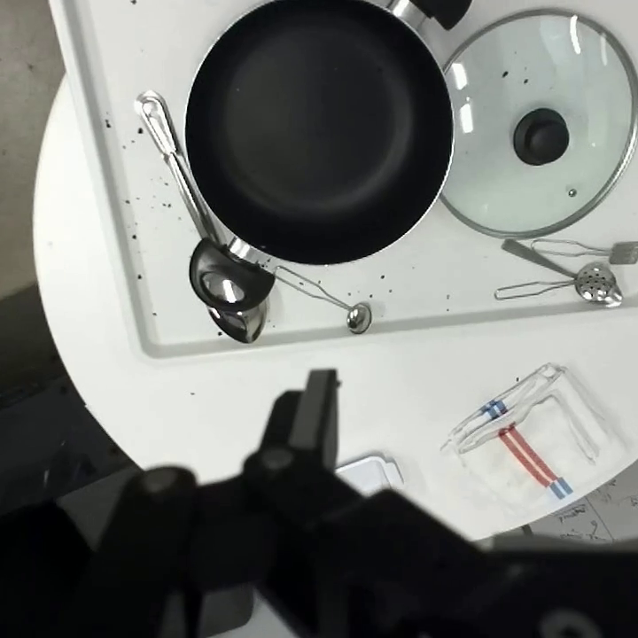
Input: Which horizontal direction must the dark knob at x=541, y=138 itself travel to be centred in the picture?
Output: left
Input: Robot gripper fingers open to 10 centimetres: is the dark knob narrow enough to fit between them? Answer yes or no.
Output: yes
Input: Picture the camera frozen in place: which way must the lid move to reach the horizontal centre of the image?
Output: left
